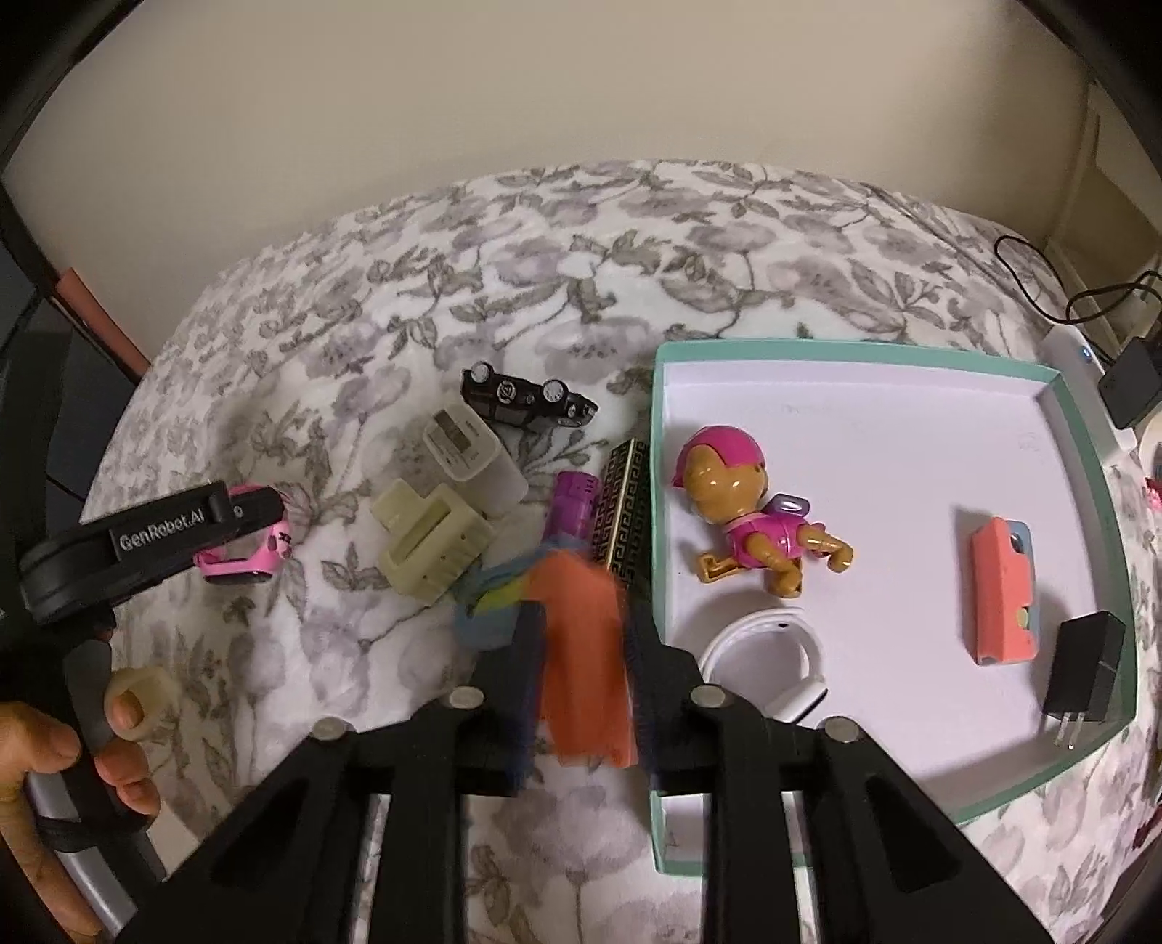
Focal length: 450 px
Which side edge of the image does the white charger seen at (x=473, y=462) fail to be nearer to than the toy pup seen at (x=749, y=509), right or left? Right
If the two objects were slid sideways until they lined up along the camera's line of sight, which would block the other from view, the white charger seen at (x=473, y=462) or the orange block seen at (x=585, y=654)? The orange block
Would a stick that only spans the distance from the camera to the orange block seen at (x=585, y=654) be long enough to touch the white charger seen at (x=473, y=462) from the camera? No
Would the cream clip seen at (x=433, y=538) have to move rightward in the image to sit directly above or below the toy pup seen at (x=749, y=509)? Yes
